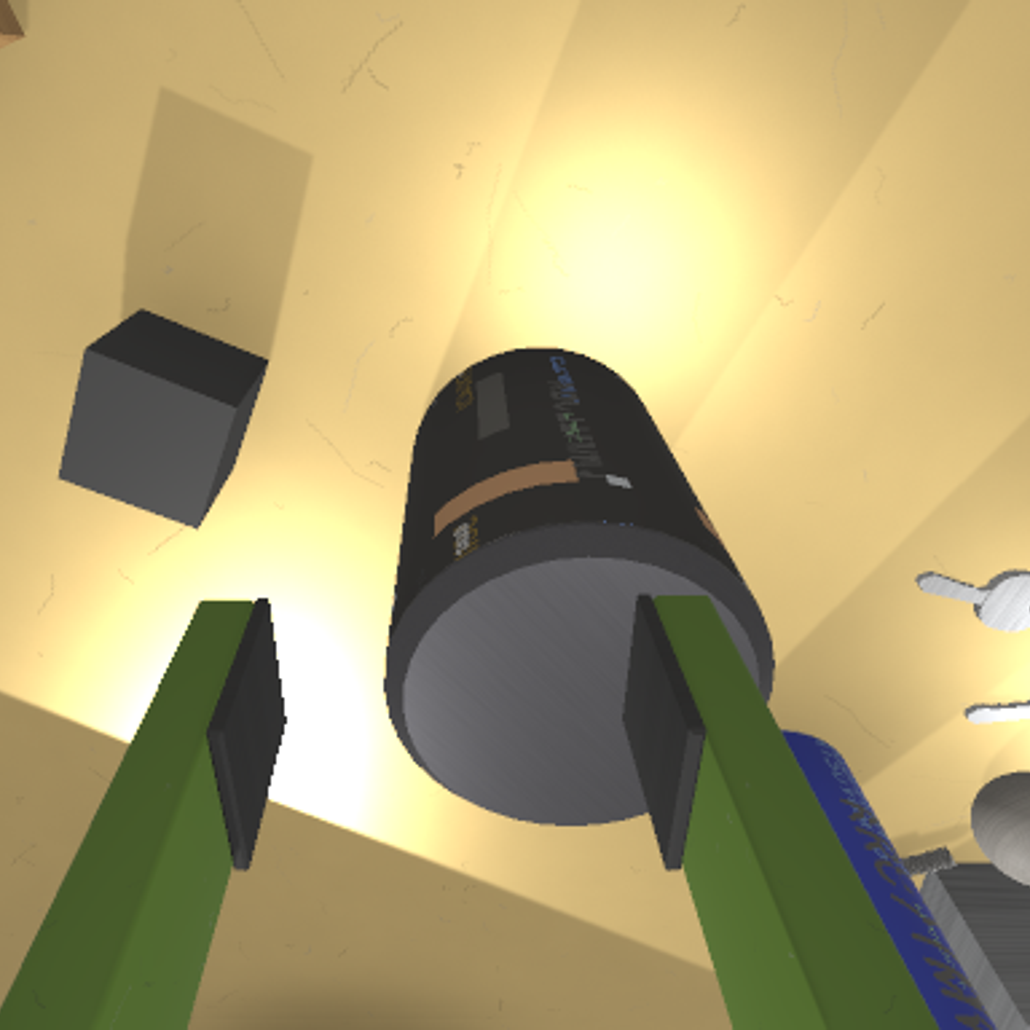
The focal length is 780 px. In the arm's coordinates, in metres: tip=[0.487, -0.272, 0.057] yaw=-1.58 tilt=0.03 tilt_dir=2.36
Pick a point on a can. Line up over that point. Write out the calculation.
Can: pixel (543, 586)
Where the gripper would land: (457, 350)
Gap right in the picture ≈ 0.015 m
Gap up in the picture ≈ -0.008 m
Picture right, in the arm's axes = (cos(yaw), sin(yaw)) = (cos(-1.58), sin(-1.58)) = (-0.009, -1.000)
Picture up, in the arm's axes = (-sin(yaw), cos(yaw)) = (1.000, -0.009)
Move = gap right × picture right + gap up × picture up = 0.015 × (-0.009, -1.000) + (-0.008) × (1.000, -0.009) = (-0.008, -0.015) m
Target = tip + move = (0.487, -0.272) + (-0.008, -0.015) = (0.479, -0.287) m
Distance to move = √((-0.008)² + (-0.015)²) = 0.017 m
Lined up already (within 0.02 m)? 0.017 < 0.02, so yes
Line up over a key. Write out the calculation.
Key: pixel (999, 596)
Where the gripper would land: (457, 350)
Gap right in the picture ≈ 0.177 m
Gap up in the picture ≈ -0.083 m
Picture right, in the arm's axes = (cos(yaw), sin(yaw)) = (cos(-1.58), sin(-1.58)) = (-0.009, -1.000)
Picture up, in the arm's axes = (-sin(yaw), cos(yaw)) = (1.000, -0.009)
Move = gap right × picture right + gap up × picture up = 0.177 × (-0.009, -1.000) + (-0.083) × (1.000, -0.009) = (-0.085, -0.176) m
Target = tip + move = (0.487, -0.272) + (-0.085, -0.176) = (0.402, -0.448) m
Distance to move = √((-0.085)² + (-0.176)²) = 0.195 m
Lined up already (within 0.02 m)? 0.195 ≥ 0.02, so no
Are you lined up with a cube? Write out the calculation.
Cube: pixel (159, 417)
Where the gripper would land: (457, 350)
Gap right in the picture ≈ -0.076 m
Gap up in the picture ≈ -0.005 m
Picture right, in the arm's axes = (cos(yaw), sin(yaw)) = (cos(-1.58), sin(-1.58)) = (-0.009, -1.000)
Picture up, in the arm's axes = (-sin(yaw), cos(yaw)) = (1.000, -0.009)
Move = gap right × picture right + gap up × picture up = -0.076 × (-0.009, -1.000) + (-0.005) × (1.000, -0.009) = (-0.004, 0.076) m
Target = tip + move = (0.487, -0.272) + (-0.004, 0.076) = (0.483, -0.196) m
Distance to move = √((-0.004)² + 0.076²) = 0.076 m
Lined up (within 0.02 m)? 0.076 ≥ 0.02, so no
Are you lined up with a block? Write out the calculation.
Block: pixel (1023, 948)
Where the gripper would land: (457, 350)
Gap right in the picture ≈ 0.210 m
Gap up in the picture ≈ -0.218 m
Picture right, in the arm's axes = (cos(yaw), sin(yaw)) = (cos(-1.58), sin(-1.58)) = (-0.009, -1.000)
Picture up, in the arm's axes = (-sin(yaw), cos(yaw)) = (1.000, -0.009)
Move = gap right × picture right + gap up × picture up = 0.210 × (-0.009, -1.000) + (-0.218) × (1.000, -0.009) = (-0.220, -0.208) m
Target = tip + move = (0.487, -0.272) + (-0.220, -0.208) = (0.267, -0.480) m
Distance to move = √((-0.220)² + (-0.208)²) = 0.303 m
Lined up (within 0.02 m)? 0.303 ≥ 0.02, so no
